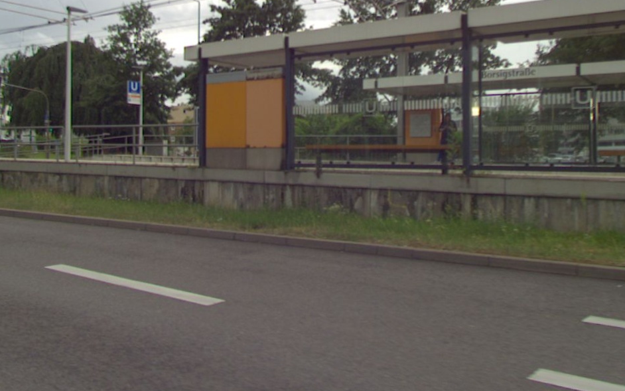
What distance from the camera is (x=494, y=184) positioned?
10761mm

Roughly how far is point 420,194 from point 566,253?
339 centimetres

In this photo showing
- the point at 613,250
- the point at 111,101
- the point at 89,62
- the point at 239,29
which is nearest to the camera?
the point at 613,250

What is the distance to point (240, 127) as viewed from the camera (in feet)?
44.4

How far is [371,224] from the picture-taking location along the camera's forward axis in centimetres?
1062

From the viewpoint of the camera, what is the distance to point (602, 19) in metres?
10.4

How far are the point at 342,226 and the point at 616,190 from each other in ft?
13.4

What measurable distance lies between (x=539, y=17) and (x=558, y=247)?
3.60 meters

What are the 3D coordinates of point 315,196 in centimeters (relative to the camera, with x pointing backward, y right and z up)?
(-1259, 4, -2)

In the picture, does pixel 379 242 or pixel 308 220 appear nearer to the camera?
pixel 379 242

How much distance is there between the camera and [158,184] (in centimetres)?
1488

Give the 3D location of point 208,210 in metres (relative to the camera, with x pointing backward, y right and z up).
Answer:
(-13.25, -2.11, -0.27)

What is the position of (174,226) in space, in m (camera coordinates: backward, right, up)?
(-11.34, -2.38, -0.50)

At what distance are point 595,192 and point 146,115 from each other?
47379 millimetres

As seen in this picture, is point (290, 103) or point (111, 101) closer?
point (290, 103)

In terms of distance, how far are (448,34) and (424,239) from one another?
3.94 metres

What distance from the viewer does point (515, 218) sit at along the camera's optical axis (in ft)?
34.5

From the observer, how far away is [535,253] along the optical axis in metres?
8.42

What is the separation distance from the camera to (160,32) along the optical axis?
48.0 metres

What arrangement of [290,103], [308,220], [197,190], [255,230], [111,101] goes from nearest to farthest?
[255,230], [308,220], [290,103], [197,190], [111,101]

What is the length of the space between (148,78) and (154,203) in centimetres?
3354

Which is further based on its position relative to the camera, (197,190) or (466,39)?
(197,190)

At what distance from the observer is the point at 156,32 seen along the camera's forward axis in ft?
157
